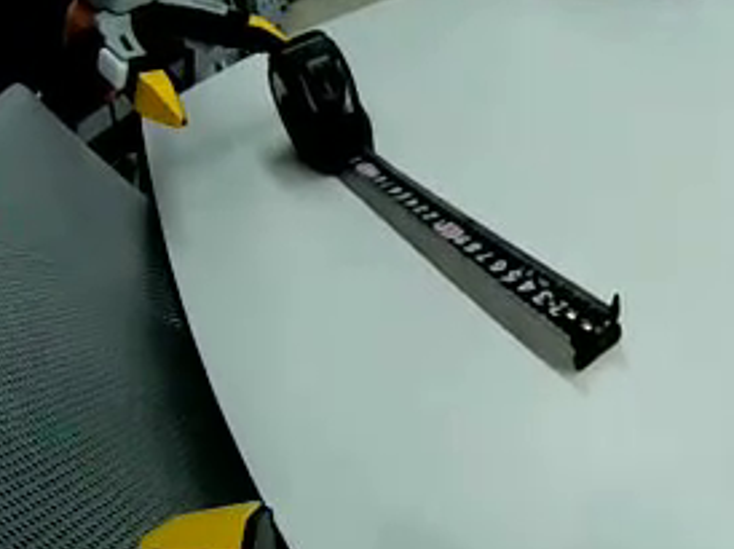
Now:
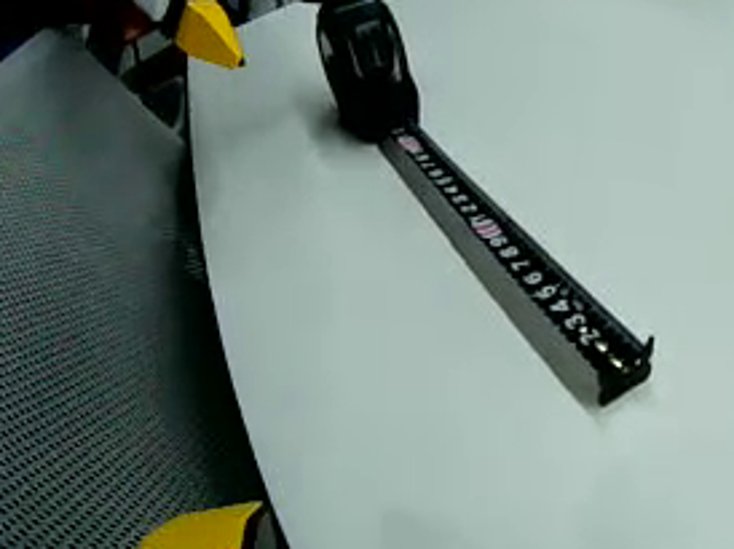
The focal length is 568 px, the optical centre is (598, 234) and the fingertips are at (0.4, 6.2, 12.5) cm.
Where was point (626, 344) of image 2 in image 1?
[594, 309]
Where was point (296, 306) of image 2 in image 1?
[272, 322]
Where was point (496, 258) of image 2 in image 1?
[462, 254]
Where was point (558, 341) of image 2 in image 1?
[529, 317]
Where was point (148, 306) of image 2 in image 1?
[129, 338]
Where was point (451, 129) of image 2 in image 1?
[403, 152]
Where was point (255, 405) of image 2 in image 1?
[241, 414]
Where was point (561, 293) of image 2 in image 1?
[526, 274]
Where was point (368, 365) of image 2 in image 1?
[347, 365]
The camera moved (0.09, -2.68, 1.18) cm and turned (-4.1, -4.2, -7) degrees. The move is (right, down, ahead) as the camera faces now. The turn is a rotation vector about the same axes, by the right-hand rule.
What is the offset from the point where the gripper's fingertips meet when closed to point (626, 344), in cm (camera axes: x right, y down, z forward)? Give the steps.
Match in image 1: (594, 309)
Lens distortion: small
Without the rotation = (594, 309) rotated by (4.1, 4.2, 7) degrees = (629, 270)
Shift in y = 270 - 344 = -74 px
Pixels from centre = 270 - 234 = 36 px
Depth = (focal length · move down - pixels from centre · move ahead) / shift = (568 · (-2.68) - 36 · 1.18) / (-74) = (-1522.24 - 42.48) / (-74) = -1564.72 / (-74) = 21.1 cm
Right of the camera = (x - centre x) · depth / focal length = (626 - 598) · 21.1 / 568 = 1.0 cm
Down from the camera = (y - centre y) · depth / focal length = (344 - 234) · 21.1 / 568 = 4.1 cm
From the fingertips = (right, down, depth) - fingertips = (1.0, 4.1, 21.1) - (0.4, 6.2, 12.5) = (0.6, -2.1, 8.6) cm
If I closed now, would that point be between the fingertips? no
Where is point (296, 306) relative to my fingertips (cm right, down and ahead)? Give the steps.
Match in image 1: (272, 322)
Lens distortion: large, but it mostly cancels out here
Without the rotation = (272, 322) rotated by (4.1, 4.2, 7) degrees = (321, 242)
Shift in y = 242 - 306 = -64 px
Pixels from centre = 242 - 234 = 8 px
Depth = (focal length · move down - pixels from centre · move ahead) / shift = (568 · (-2.68) - 8 · 1.18) / (-64) = (-1522.24 - 9.44) / (-64) = -1531.68 / (-64) = 23.9 cm
Right of the camera ≈ -14.2 cm
Down from the camera ≈ 3.4 cm
From the fingertips = (right, down, depth) - fingertips = (-14.2, 3.4, 23.9) - (0.4, 6.2, 12.5) = (-14.6, -2.8, 11.4) cm
If I closed now, would that point be between the fingertips? no
